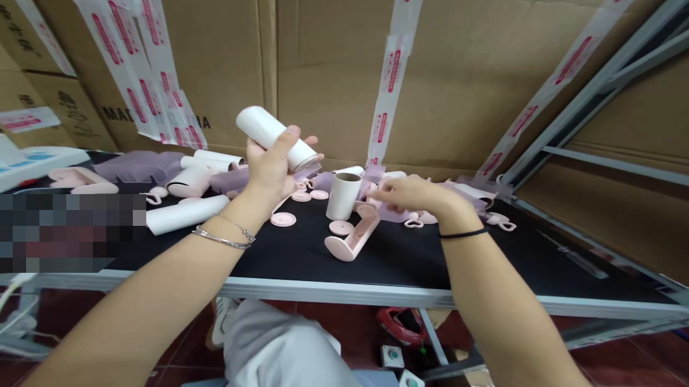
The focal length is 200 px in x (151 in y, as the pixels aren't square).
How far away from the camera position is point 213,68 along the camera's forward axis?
1.254 ft

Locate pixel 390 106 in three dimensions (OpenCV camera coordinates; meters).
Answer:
(0.096, -0.245, 0.460)

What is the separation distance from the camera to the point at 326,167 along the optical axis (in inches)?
21.18

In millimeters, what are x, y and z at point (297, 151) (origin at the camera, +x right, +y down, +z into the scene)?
(-57, -65, 237)

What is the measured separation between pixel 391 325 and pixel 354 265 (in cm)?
79.3

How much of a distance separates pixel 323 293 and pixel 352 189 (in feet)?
0.602

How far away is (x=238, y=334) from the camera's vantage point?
403mm

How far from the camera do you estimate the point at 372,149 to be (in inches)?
20.38

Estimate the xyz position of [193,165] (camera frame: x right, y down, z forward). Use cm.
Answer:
(-31.2, -7.8, 39.1)

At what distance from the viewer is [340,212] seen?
327mm

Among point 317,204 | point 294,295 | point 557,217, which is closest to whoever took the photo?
point 294,295

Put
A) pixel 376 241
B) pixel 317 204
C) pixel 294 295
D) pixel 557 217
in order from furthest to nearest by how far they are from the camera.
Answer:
pixel 557 217, pixel 317 204, pixel 376 241, pixel 294 295

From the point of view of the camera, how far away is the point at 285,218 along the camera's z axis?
309 mm

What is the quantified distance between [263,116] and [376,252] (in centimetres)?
27.3

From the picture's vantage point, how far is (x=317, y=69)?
1.339ft

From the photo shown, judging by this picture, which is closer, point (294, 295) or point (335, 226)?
point (294, 295)

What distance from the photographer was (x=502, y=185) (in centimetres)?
58.3

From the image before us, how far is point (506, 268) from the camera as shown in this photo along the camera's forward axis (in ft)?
0.676

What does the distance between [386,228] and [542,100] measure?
489 millimetres

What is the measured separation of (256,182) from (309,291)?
0.539 ft

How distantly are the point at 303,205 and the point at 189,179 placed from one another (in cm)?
20.8

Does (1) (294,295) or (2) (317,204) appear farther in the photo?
(2) (317,204)

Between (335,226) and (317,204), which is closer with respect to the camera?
(335,226)
